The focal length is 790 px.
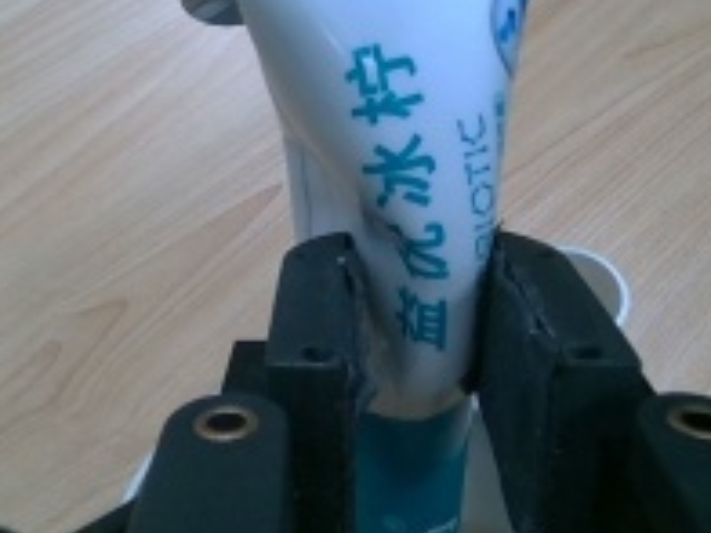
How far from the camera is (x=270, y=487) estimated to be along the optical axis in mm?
60

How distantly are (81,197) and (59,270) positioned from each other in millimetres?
33

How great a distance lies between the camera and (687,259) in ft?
0.910

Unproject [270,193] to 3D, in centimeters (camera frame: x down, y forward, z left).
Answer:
(-2.7, 29.4, 3.2)

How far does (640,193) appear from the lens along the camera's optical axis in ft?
0.962

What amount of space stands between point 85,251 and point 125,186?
32 millimetres

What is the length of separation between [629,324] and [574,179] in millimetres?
63

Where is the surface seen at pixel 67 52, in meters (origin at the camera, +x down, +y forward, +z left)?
(-0.094, 0.340, 0.127)

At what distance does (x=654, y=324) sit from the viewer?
263 millimetres

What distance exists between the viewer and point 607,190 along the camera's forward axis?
29.5cm

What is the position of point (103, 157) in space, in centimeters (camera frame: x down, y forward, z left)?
(-4.3, 30.6, 9.9)

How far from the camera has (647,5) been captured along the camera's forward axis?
0.354 metres

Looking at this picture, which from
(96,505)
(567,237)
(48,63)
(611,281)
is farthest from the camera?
(48,63)

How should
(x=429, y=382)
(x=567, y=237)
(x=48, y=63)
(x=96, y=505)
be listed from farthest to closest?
(x=48, y=63) > (x=567, y=237) > (x=96, y=505) > (x=429, y=382)

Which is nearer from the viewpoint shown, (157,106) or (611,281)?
(611,281)

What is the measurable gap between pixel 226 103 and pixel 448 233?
0.249 m

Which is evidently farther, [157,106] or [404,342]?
[157,106]

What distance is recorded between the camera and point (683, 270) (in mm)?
275

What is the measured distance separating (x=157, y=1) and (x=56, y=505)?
23.2 centimetres

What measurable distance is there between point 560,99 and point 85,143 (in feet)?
0.630

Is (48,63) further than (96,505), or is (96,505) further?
(48,63)

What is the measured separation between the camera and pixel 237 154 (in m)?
0.306

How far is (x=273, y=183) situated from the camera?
0.297 meters
